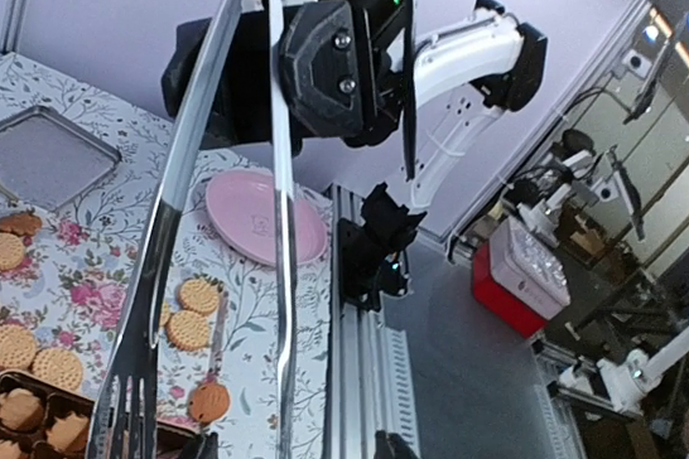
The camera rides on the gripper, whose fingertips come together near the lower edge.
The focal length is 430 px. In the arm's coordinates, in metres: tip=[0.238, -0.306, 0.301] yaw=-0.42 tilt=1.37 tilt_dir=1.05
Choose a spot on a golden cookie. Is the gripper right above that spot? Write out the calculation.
Golden cookie: pixel (3, 247)
Spot straight below the gripper: below the image
Gap right in the image ≈ -0.209 m
Gap up in the image ≈ 0.250 m
Image right, in the arm's axes = (cos(yaw), sin(yaw)) = (cos(-0.42), sin(-0.42)) = (0.913, -0.408)
Image up, in the arm's axes = (-sin(yaw), cos(yaw)) = (0.408, 0.913)
Move = gap right · image right + gap up · image up = -0.209 · (0.913, -0.408) + 0.250 · (0.408, 0.913) = (-0.089, 0.314) m
New position = tip + move = (0.238, -0.306) + (-0.089, 0.314) = (0.149, 0.008) m
Length of the move = √((-0.089)² + 0.314²) = 0.326 m
Lined up (within 0.02 m)? 0.326 ≥ 0.02, so no
